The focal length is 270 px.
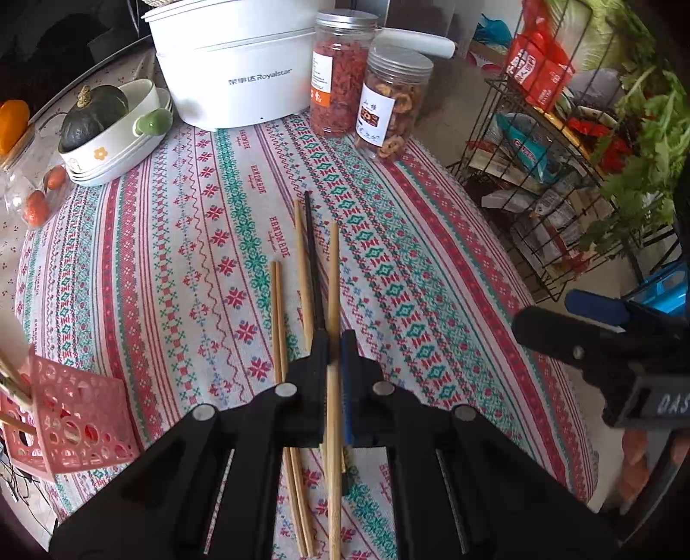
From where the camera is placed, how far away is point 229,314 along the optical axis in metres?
0.185

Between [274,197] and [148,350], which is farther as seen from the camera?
[274,197]

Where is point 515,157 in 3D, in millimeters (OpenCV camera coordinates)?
(261, -163, 288)

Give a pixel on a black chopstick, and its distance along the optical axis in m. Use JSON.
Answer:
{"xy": [312, 259], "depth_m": 0.207}

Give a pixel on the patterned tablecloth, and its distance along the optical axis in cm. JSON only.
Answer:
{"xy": [181, 267], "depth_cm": 19.6}

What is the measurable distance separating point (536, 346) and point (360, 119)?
241 millimetres

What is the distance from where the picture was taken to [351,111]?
243mm

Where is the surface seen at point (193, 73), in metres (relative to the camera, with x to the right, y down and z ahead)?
(-0.142, -0.202, 0.185)

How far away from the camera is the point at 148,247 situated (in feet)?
0.657

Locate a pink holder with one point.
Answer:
(82, 414)

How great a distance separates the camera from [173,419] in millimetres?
144

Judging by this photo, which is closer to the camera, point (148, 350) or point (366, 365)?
point (366, 365)

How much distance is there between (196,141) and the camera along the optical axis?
0.860 ft

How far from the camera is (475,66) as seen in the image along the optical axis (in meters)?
1.467

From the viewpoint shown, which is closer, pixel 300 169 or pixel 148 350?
pixel 148 350

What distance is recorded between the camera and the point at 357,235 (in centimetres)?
22.3

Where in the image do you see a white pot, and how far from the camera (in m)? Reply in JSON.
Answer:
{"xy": [233, 69], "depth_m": 0.188}

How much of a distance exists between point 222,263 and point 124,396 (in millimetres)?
142

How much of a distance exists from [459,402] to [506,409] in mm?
48

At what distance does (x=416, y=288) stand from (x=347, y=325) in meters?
0.063

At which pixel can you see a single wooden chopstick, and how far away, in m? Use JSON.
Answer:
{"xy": [333, 267], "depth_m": 0.152}

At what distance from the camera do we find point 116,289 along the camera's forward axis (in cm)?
18.0
